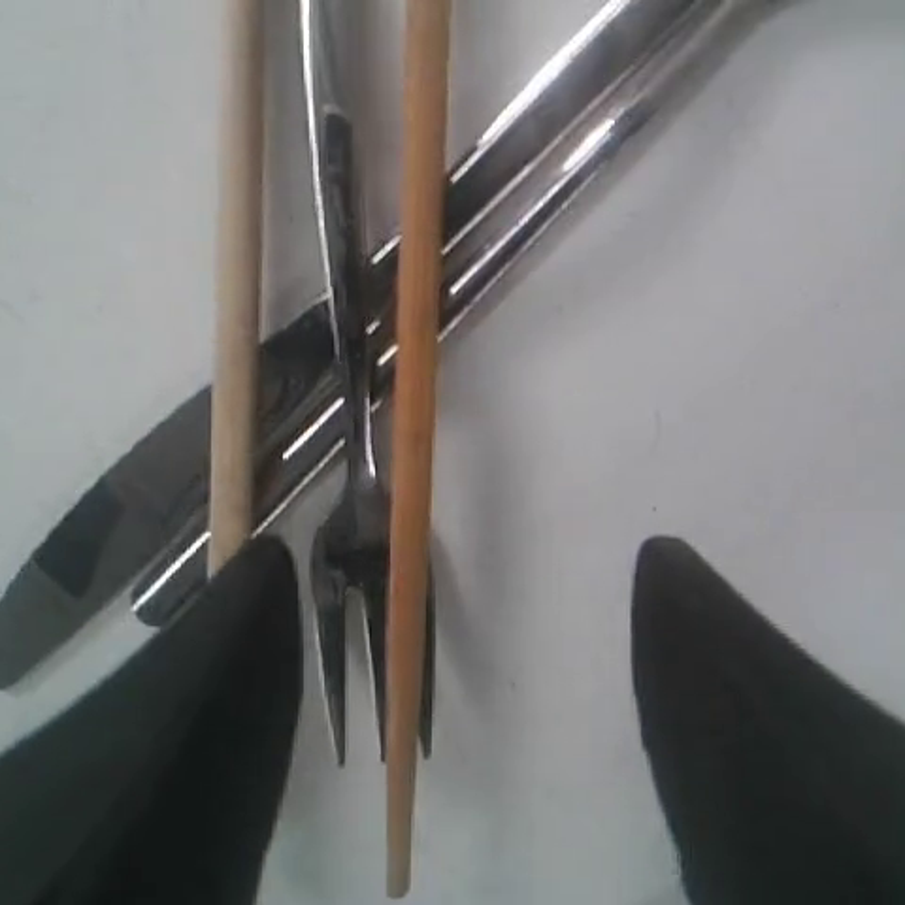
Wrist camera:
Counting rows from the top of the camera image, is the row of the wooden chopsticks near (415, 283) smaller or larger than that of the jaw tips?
smaller
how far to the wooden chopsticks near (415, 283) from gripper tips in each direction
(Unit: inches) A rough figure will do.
left by 0, up by 1, forward by 2
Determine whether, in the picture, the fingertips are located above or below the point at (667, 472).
below
